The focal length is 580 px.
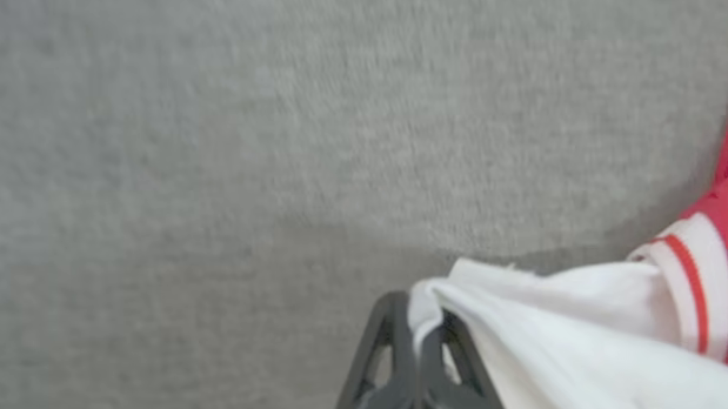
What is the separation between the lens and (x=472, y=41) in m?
0.14

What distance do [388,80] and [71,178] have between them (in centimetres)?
7.4

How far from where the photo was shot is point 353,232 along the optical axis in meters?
0.14

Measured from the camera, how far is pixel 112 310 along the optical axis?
0.13m

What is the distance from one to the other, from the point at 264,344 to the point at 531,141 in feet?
0.26

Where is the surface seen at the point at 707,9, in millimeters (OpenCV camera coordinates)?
(95, -54, 152)

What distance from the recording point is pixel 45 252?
130 millimetres

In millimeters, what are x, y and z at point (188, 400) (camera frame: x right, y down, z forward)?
(-38, 43, 130)

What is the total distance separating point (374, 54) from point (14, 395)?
109mm

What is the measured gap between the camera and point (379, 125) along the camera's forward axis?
0.14 m

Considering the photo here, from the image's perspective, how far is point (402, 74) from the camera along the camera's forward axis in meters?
0.14

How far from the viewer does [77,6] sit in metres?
0.14

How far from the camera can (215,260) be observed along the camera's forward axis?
13.3 cm

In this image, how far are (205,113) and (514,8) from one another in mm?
81

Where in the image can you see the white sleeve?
(648,402)
